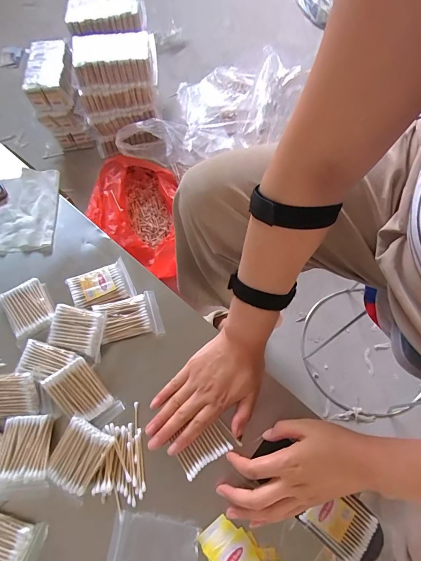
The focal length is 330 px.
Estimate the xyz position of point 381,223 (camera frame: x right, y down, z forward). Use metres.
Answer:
(0.212, -0.068, 0.416)

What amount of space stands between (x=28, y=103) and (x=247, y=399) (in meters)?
1.101

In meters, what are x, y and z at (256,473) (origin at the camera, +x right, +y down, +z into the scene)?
(0.049, 0.205, 0.336)

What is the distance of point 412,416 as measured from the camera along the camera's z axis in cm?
80.0

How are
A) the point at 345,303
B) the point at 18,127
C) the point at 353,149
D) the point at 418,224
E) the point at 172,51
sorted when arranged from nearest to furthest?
the point at 353,149, the point at 418,224, the point at 345,303, the point at 18,127, the point at 172,51

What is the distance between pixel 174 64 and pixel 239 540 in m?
1.518

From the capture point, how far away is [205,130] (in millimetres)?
964

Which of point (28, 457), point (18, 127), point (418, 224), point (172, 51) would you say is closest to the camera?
point (418, 224)

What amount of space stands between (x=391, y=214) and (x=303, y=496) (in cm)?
33.7

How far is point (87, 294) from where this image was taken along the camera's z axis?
1.530 feet

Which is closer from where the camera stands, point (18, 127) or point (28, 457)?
point (28, 457)

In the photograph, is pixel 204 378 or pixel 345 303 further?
pixel 345 303

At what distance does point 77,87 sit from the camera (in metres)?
0.937

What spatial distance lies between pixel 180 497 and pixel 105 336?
0.223 meters

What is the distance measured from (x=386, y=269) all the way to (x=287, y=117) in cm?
62.1

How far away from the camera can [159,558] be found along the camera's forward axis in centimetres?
34.6

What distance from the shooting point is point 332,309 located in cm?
93.1

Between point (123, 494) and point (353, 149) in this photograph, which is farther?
point (123, 494)

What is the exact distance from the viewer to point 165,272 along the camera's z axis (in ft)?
3.013

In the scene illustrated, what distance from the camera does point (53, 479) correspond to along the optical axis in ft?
1.208

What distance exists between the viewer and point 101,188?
100.1 centimetres

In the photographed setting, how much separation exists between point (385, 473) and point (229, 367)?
0.631ft

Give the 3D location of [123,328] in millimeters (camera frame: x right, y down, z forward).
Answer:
(-118, 67, 449)
